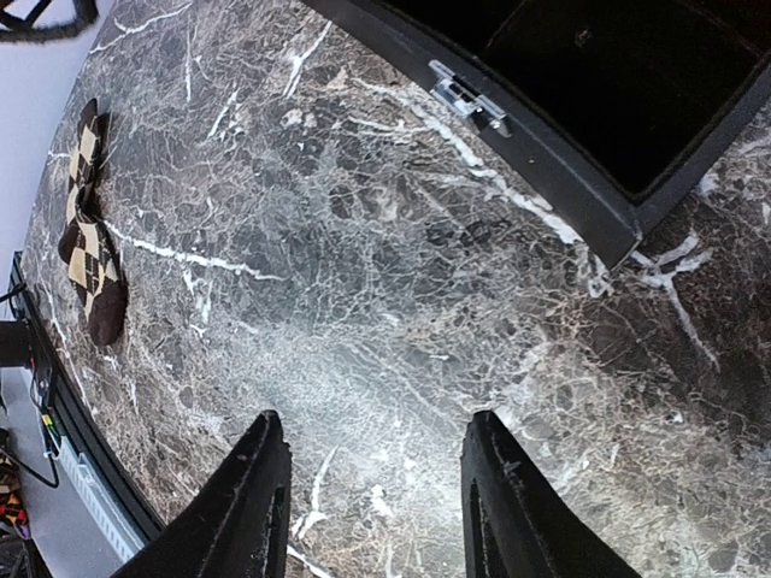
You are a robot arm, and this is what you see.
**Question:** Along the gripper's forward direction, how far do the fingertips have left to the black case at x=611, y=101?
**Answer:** Estimated 4.7 inches.

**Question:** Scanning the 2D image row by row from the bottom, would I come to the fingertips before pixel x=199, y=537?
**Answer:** No.

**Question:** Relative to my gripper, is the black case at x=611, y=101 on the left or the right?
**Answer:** Right, I think.

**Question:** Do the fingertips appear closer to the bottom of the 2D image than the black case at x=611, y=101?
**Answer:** Yes.

